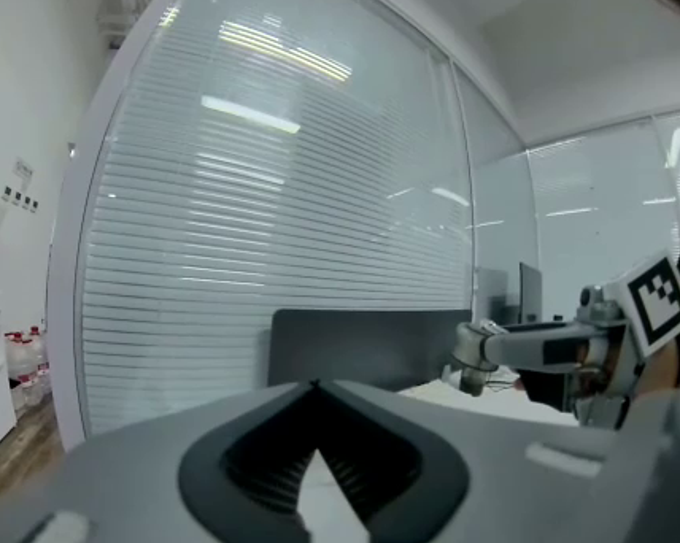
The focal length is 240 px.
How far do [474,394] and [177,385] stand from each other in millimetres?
782

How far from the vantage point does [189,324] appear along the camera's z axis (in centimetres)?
38.8

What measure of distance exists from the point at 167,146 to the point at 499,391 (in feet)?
3.61

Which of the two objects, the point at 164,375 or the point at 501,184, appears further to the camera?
the point at 501,184

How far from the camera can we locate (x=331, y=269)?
571 mm

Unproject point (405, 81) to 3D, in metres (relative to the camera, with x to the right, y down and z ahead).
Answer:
(0.280, -0.736, 0.784)

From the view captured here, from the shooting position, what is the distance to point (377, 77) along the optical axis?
0.69m

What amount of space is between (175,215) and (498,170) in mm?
1575

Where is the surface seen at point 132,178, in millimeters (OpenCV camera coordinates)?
(-373, -172, 321)

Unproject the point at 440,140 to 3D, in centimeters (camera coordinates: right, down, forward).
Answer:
(42.1, -52.5, 87.8)

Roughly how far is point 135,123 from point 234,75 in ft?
0.83

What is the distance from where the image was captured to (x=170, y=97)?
1.144 feet

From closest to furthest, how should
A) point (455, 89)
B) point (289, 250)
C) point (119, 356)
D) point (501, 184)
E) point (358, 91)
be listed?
point (119, 356) < point (289, 250) < point (358, 91) < point (455, 89) < point (501, 184)

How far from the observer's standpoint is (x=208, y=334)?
0.41m

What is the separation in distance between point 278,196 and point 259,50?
415 millimetres

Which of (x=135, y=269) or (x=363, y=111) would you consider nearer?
(x=135, y=269)

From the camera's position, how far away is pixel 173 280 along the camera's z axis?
37.3 cm

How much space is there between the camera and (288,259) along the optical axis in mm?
507

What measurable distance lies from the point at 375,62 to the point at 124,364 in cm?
113.0

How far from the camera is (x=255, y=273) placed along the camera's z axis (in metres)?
0.46

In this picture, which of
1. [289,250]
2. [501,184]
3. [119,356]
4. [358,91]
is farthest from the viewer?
[501,184]

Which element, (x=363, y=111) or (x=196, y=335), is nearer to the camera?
(x=196, y=335)

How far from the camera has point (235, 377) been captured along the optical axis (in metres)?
0.43
